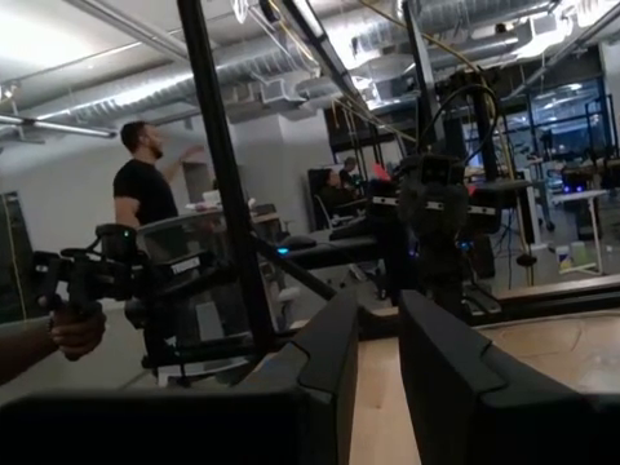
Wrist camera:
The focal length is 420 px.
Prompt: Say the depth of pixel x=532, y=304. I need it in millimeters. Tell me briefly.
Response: About 709 millimeters.

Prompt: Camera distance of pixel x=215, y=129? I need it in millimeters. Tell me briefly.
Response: Pixel x=215, y=129 sits about 786 millimeters away.

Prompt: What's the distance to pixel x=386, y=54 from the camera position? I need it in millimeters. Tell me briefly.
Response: Close to 4963 millimeters.

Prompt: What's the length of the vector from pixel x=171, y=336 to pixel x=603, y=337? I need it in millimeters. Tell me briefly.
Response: Just about 783 millimeters.

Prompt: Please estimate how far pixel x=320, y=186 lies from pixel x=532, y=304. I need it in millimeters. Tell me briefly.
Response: Around 4396 millimeters, point to point.

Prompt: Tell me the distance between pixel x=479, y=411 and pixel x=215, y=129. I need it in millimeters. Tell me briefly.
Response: Estimated: 785 millimeters.

